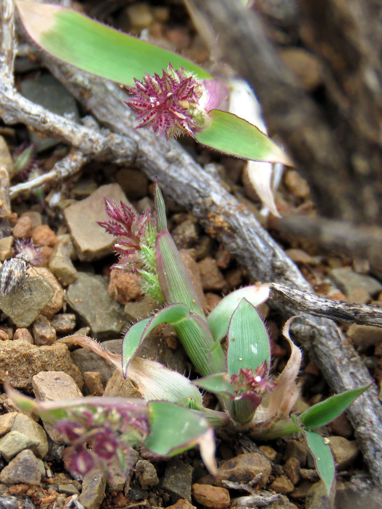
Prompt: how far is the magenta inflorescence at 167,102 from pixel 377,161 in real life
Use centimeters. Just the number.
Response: 2.7

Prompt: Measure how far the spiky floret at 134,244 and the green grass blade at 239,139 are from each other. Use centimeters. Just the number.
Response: 2.0

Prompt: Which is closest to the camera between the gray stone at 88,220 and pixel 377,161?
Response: pixel 377,161

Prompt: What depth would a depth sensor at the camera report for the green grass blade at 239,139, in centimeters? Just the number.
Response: 7.9

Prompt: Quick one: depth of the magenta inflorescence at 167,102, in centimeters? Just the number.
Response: 7.4

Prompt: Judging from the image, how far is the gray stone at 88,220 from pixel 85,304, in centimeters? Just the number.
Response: 1.3

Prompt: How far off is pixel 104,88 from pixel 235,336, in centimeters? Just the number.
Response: 4.4

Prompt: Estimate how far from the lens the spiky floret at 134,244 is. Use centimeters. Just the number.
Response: 7.3

